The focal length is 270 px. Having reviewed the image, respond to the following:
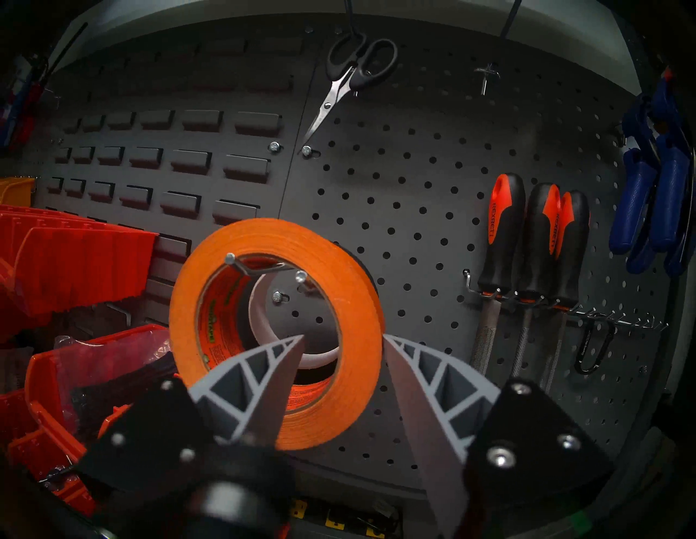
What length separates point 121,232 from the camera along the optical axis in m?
0.229

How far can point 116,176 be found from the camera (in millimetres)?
299

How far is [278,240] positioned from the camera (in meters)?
0.121

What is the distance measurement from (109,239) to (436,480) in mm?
300

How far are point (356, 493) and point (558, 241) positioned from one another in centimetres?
33.0

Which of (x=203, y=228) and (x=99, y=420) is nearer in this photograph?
(x=99, y=420)

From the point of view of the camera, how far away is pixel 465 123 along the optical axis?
0.244 metres

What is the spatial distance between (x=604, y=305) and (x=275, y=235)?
1.036 ft

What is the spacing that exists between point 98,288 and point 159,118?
0.218 m

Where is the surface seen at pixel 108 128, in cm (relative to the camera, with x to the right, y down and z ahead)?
(-33.3, -19.7, 30.4)

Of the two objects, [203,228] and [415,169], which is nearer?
[415,169]

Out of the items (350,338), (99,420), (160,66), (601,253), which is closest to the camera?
(350,338)

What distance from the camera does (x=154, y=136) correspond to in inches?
11.47

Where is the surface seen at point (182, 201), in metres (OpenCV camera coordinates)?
(-0.180, -0.074, 0.280)

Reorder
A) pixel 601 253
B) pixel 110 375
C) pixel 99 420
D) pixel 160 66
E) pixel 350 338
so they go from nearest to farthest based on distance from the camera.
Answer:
pixel 350 338 < pixel 99 420 < pixel 110 375 < pixel 601 253 < pixel 160 66

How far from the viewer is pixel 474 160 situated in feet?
0.796

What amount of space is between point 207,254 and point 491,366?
10.00 inches

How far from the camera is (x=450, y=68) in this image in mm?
247

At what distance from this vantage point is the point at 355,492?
0.856 feet

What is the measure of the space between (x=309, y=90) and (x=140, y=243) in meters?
0.243

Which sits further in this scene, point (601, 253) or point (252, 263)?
point (601, 253)

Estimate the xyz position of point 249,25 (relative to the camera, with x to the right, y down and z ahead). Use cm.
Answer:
(-11.8, -30.5, 27.8)

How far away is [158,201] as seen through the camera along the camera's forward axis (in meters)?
0.288
